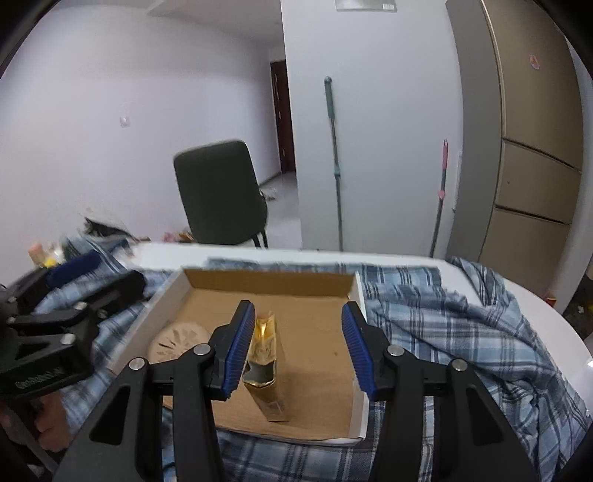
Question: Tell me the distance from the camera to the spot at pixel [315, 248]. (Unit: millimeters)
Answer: ~1522 mm

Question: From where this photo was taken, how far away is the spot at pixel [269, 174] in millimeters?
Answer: ~3736 mm

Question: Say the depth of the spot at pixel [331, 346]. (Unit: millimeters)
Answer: ~220 mm

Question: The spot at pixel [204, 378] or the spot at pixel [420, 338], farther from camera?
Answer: the spot at pixel [420, 338]

